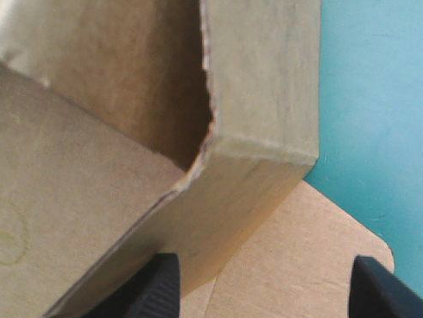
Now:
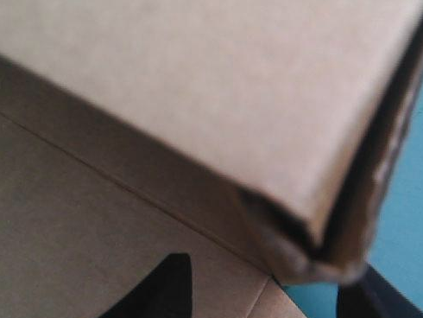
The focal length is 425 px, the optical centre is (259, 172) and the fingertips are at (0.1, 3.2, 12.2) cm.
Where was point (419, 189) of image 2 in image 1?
[375, 35]
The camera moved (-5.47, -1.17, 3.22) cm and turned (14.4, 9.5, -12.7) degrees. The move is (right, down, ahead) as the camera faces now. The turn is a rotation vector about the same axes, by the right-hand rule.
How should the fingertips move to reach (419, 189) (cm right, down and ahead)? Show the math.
In image 1: (375, 35)
Lens distortion: small
With the camera's turn undone = (375, 35) rotated by (-14.4, -9.5, 12.7) degrees = (313, 167)
Shift in x = 313 - 419 = -106 px
Pixels from centre = 313 - 259 = 54 px
Depth = (focal length * move right - pixels from centre * move ahead) / shift = (425 * (-5.47) - 54 * 3.22) / (-106) = (-2324.75 - 173.88) / (-106) = -2498.63 / (-106) = 23.6 cm
Right of the camera = (x - centre x) * depth / focal length = (419 - 259) * 23.6 / 425 = 8.9 cm
Down from the camera = (y - centre y) * depth / focal length = (189 - 172) * 23.6 / 425 = 0.9 cm
From the fingertips = (right, down, depth) - fingertips = (8.9, 0.9, 23.6) - (0.1, 3.2, 12.2) = (8.8, -2.3, 11.4) cm
Would the fingertips close on that exact spot? no
